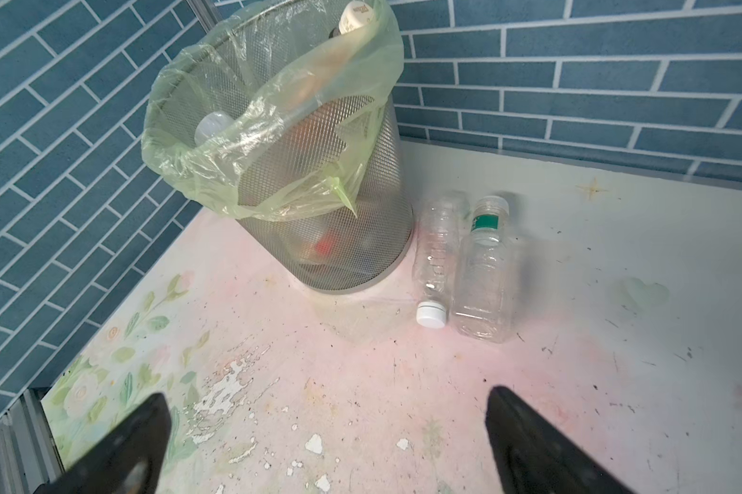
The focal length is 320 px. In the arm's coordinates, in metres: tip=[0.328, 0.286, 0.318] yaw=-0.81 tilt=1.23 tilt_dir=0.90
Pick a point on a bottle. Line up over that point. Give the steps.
Bottle: at (482, 313)
Where the gripper would land: (438, 491)
Offset right in the picture ≈ 0.087 m
Offset up in the picture ≈ 0.153 m
Picture right, in the arm's axes = (cos(yaw), sin(yaw)) = (cos(-0.81), sin(-0.81)) = (0.689, -0.724)
Picture up, in the arm's axes = (-sin(yaw), cos(yaw)) = (0.724, 0.689)
Move = offset right × picture right + offset up × picture up = 0.087 × (0.689, -0.724) + 0.153 × (0.724, 0.689) = (0.171, 0.042) m
Target = tip + move = (0.328, 0.286) + (0.171, 0.042) = (0.499, 0.328) m
Distance to move = √(0.171² + 0.042²) = 0.176 m
Lined up before moving (within 0.02 m)? 0.176 ≥ 0.02, so no
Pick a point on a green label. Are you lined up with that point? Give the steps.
Green label: at (485, 222)
Where the gripper would land: (438, 491)
Offset right in the picture ≈ 0.119 m
Offset up in the picture ≈ 0.236 m
Picture right, in the arm's axes = (cos(yaw), sin(yaw)) = (cos(-0.81), sin(-0.81)) = (0.689, -0.724)
Picture up, in the arm's axes = (-sin(yaw), cos(yaw)) = (0.724, 0.689)
Move = offset right × picture right + offset up × picture up = 0.119 × (0.689, -0.724) + 0.236 × (0.724, 0.689) = (0.253, 0.076) m
Target = tip + move = (0.328, 0.286) + (0.253, 0.076) = (0.581, 0.362) m
Distance to move = √(0.253² + 0.076²) = 0.264 m
Lined up (within 0.02 m)? 0.264 ≥ 0.02, so no
